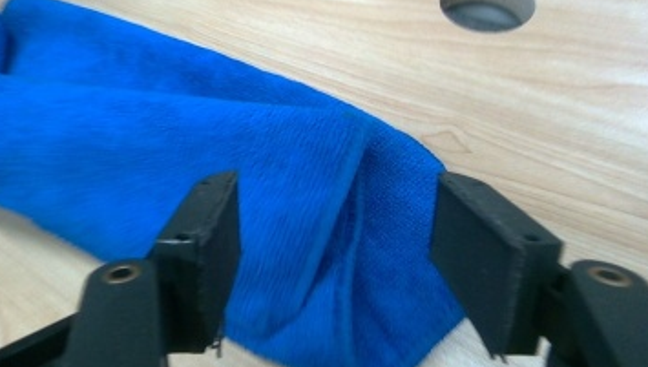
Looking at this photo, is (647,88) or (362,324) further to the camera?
(647,88)

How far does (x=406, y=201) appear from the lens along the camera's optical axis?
0.155 meters

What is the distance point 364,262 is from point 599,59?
6.10 inches

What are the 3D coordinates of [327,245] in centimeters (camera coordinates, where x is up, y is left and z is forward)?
(-2.3, -0.1, 14.9)

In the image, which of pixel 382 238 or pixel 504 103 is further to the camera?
pixel 504 103

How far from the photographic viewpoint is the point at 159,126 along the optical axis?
160 millimetres

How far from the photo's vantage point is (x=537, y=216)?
160mm

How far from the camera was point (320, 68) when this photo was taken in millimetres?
207

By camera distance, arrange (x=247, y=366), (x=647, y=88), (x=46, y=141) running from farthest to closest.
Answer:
(x=647, y=88) → (x=46, y=141) → (x=247, y=366)

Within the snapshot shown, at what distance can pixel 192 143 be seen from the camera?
15.9 cm

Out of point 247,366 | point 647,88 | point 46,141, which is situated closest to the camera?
point 247,366

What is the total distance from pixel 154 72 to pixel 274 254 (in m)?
0.128

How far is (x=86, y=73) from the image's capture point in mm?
213

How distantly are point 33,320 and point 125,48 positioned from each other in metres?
0.144

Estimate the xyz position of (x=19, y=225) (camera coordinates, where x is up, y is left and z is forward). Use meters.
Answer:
(-0.019, 0.140, 0.174)

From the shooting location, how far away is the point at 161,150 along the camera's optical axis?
160mm

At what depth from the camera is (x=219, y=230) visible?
0.259ft

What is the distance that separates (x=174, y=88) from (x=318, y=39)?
8.2 cm

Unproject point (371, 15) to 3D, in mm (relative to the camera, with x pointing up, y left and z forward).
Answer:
(95, -27, 224)

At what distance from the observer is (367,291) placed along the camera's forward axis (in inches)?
5.78

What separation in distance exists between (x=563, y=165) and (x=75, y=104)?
8.23 inches

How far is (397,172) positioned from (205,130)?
7.9 centimetres

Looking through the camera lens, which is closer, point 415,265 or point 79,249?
point 415,265
